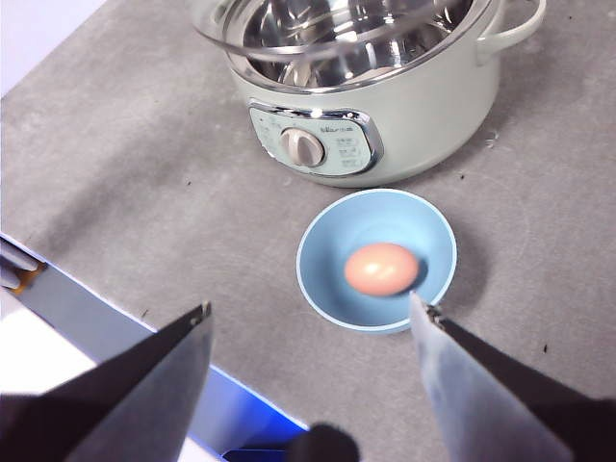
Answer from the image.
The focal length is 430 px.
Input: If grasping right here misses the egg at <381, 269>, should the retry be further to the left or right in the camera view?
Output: right
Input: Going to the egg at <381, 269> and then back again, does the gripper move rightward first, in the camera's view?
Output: yes
